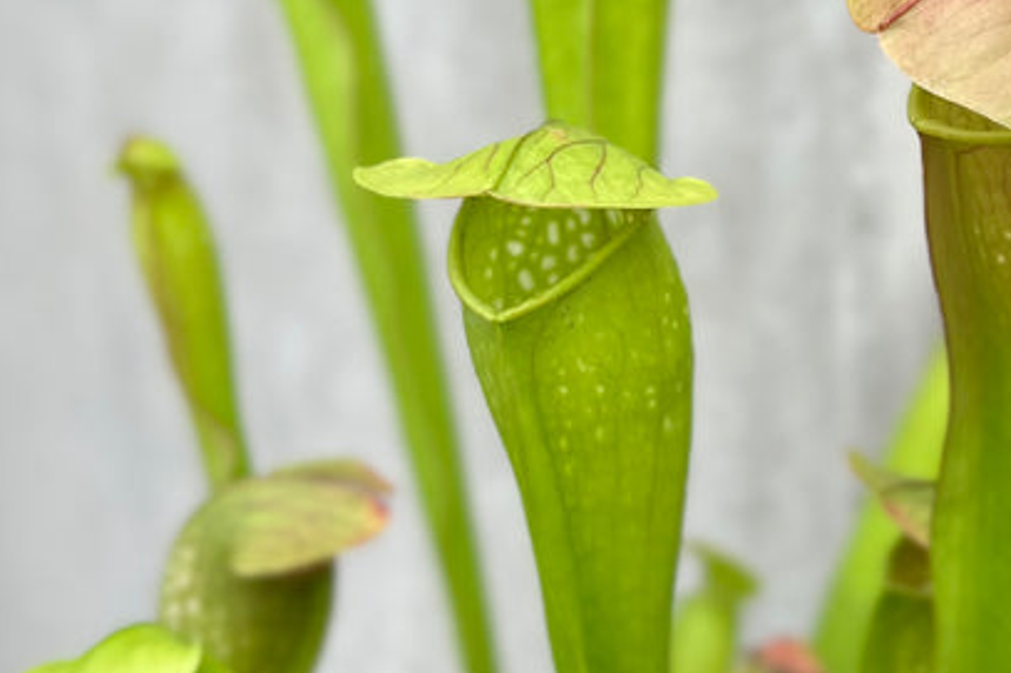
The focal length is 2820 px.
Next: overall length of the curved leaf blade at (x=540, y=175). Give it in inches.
It comes to about 1.5 inches.

